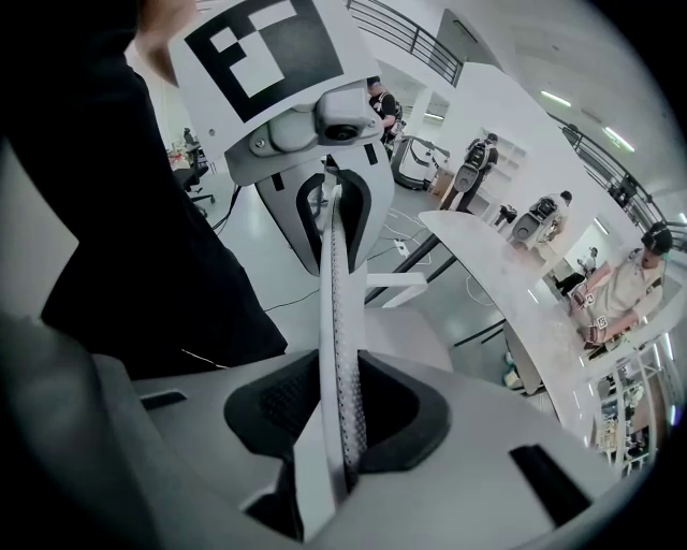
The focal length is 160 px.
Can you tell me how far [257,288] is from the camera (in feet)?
3.62

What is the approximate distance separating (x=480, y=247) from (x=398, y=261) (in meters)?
1.02

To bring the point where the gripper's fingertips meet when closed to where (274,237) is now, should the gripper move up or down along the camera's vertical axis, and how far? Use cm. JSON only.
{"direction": "up", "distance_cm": 38.4}

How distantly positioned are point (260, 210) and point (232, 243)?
59.6 centimetres

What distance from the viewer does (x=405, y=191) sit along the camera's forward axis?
3088 millimetres

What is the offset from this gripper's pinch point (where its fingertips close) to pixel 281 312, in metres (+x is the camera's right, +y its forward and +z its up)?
(-0.404, 0.924, -0.206)

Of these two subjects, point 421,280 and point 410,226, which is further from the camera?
point 410,226

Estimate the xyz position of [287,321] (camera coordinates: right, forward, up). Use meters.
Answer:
(-0.364, 0.999, -0.315)

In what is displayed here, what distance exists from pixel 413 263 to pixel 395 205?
210.4cm

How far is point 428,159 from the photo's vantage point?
2.87 meters

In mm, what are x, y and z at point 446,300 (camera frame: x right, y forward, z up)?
(944, 1337, -248)

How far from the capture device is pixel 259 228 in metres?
1.49

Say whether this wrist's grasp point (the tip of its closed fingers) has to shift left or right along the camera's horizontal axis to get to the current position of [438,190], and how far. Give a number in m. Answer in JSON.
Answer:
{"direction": "right", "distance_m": 2.307}

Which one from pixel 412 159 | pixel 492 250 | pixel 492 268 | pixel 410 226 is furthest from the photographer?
pixel 412 159

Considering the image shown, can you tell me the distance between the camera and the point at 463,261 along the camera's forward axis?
15.80 inches

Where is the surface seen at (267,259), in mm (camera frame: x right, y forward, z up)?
(-625, 1271, 115)

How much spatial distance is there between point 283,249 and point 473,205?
4.27 m

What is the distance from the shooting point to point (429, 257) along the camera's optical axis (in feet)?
5.53

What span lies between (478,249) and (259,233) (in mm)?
1639

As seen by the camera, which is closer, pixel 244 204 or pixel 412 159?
pixel 244 204

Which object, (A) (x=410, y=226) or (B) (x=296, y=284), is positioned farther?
(A) (x=410, y=226)

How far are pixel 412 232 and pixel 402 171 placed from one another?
2135 millimetres

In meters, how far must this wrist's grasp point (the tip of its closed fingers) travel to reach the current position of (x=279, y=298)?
1.08

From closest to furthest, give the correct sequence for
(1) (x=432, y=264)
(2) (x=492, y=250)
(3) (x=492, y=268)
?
(3) (x=492, y=268) < (2) (x=492, y=250) < (1) (x=432, y=264)

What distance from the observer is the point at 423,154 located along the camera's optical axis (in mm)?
2739

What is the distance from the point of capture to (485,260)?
0.44 m

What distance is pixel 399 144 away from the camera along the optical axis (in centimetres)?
290.2
